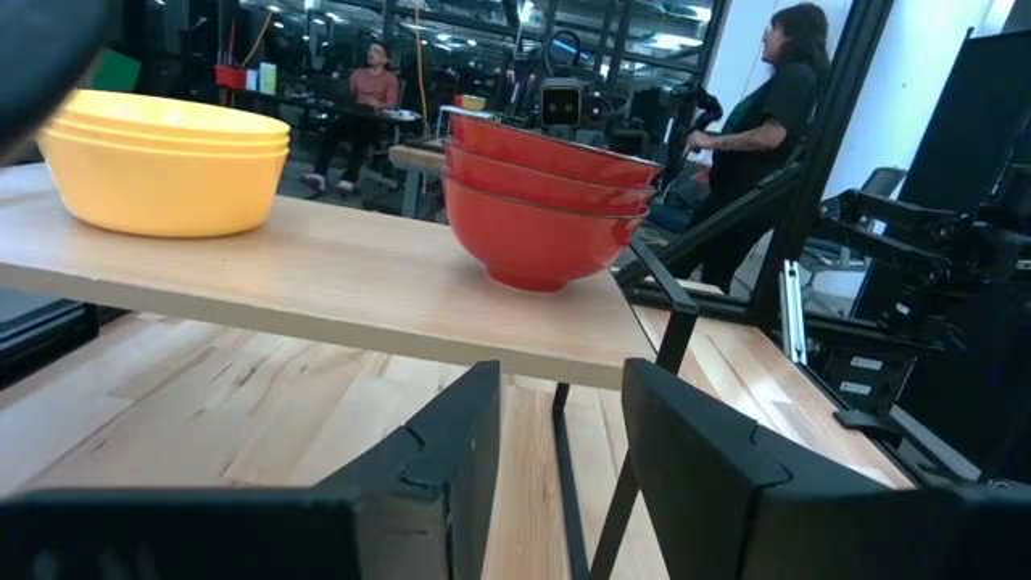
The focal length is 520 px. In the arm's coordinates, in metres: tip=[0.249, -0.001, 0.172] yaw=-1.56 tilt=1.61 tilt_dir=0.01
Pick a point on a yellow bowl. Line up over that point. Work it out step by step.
Yellow bowl: at (149, 192)
Where the gripper would land: below the picture
Error right in the picture ~ -0.189 m
Error up in the picture ~ 0.152 m
Picture right, in the arm's axes = (cos(yaw), sin(yaw)) = (cos(-1.56), sin(-1.56)) = (0.011, -1.000)
Picture up, in the arm's axes = (-sin(yaw), cos(yaw)) = (1.000, 0.011)
Move = error right * picture right + error up * picture up = -0.189 * (0.011, -1.000) + 0.152 * (1.000, 0.011) = (0.150, 0.191) m
New position = tip + move = (0.249, -0.001) + (0.150, 0.191) = (0.399, 0.190) m
Length of the move = sqrt(0.150**2 + 0.191**2) = 0.243 m
Lined up already (within 0.02 m)? 0.243 >= 0.02, so no
